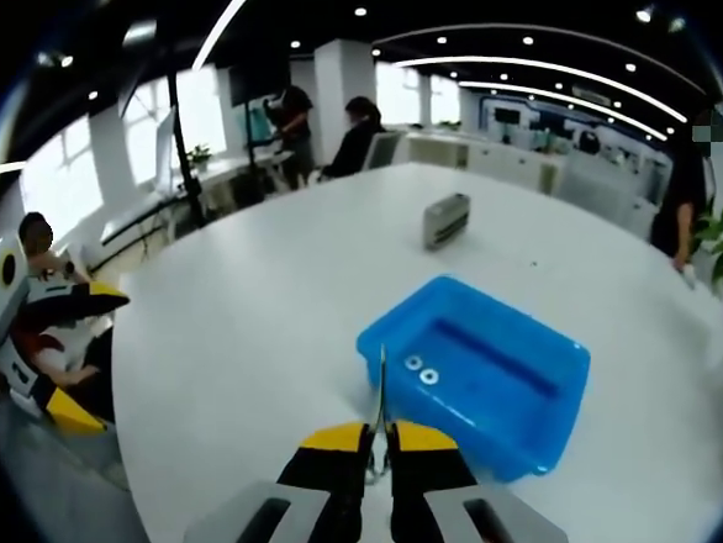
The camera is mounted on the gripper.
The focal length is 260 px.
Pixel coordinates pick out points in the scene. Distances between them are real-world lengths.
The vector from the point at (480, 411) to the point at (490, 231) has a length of 0.376 m.
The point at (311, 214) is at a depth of 0.583 m.
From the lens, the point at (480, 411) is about 0.179 m away.
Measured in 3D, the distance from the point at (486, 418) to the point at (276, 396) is 0.184 m.
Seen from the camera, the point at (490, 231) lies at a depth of 0.461 m.
